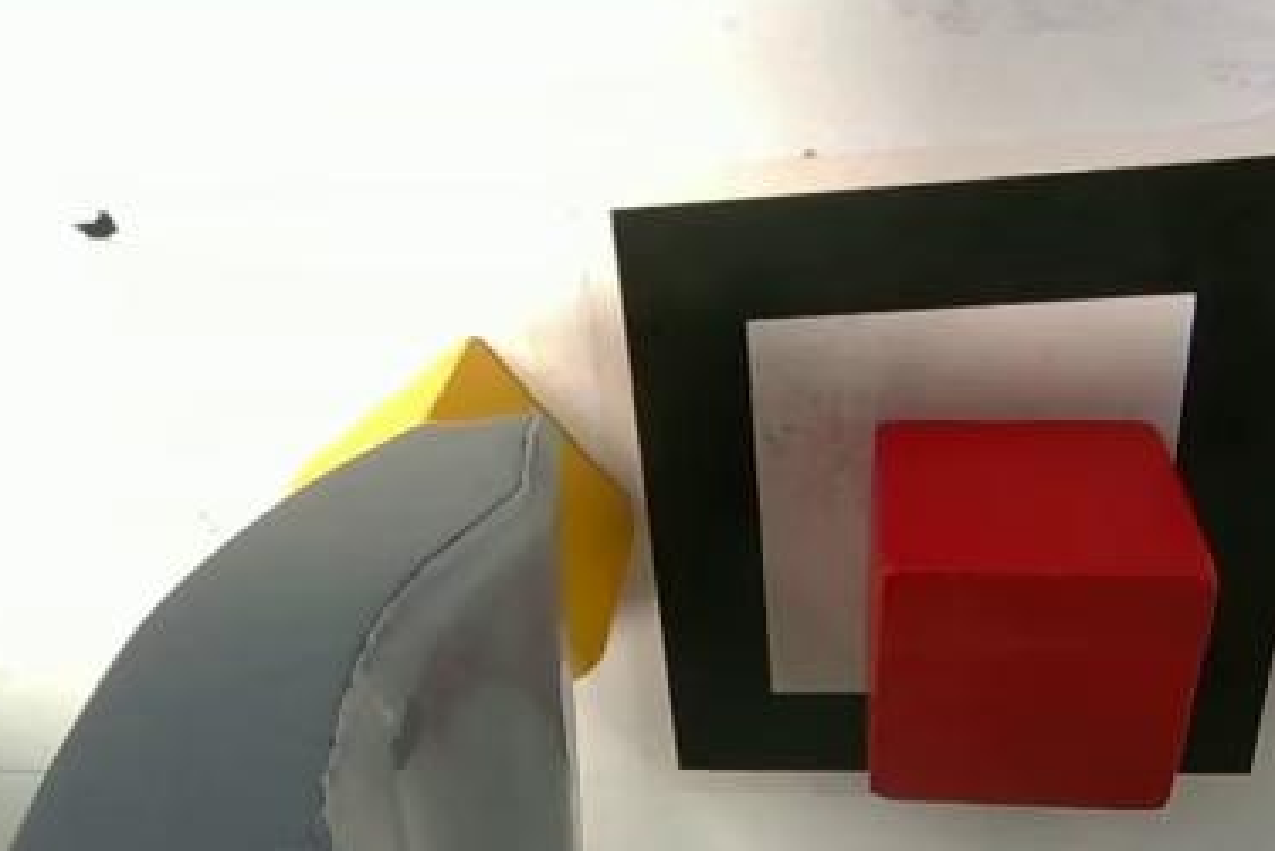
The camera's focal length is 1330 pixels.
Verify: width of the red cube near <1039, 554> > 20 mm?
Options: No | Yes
Yes
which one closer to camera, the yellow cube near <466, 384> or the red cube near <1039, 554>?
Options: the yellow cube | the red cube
the red cube
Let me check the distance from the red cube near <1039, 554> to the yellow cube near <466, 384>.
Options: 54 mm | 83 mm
83 mm
